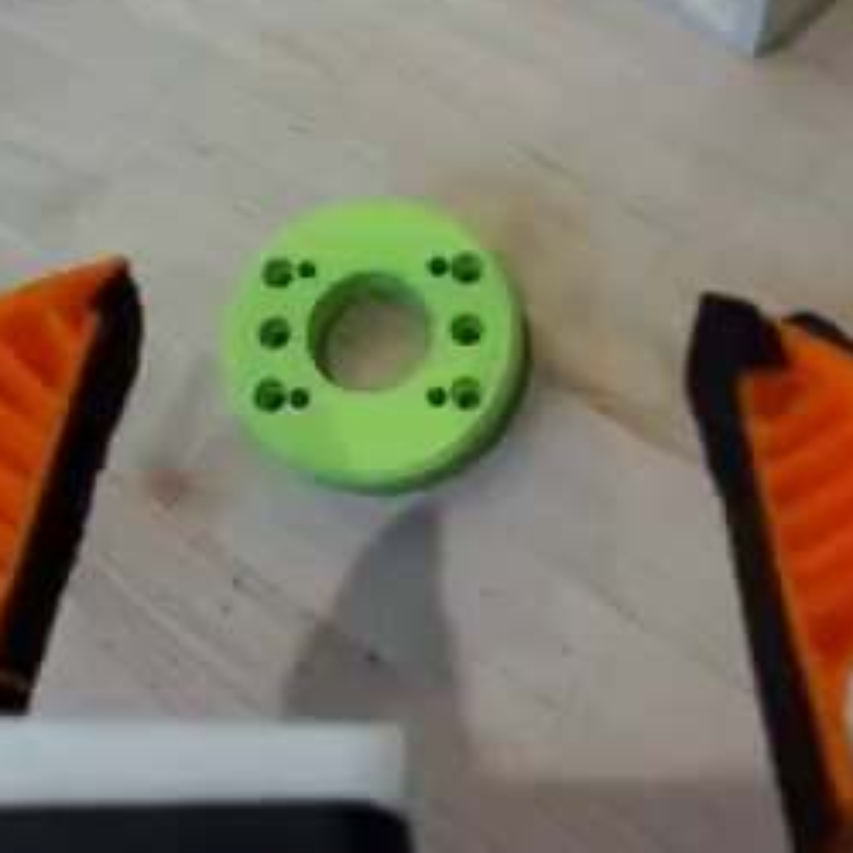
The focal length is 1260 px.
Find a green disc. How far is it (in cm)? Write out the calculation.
Position in the image: (381, 440)
Endpoints: (224, 347), (525, 347)
Span in pixels = 525 - 224 = 301 px
Actual span ~ 8.9 cm
Distance from the camera = focal length * actual span / span in pixels = 1260 * 8.9 / 301 = 37.3 cm
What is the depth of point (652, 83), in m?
0.408
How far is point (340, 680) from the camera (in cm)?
35.0
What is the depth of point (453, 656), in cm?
34.8
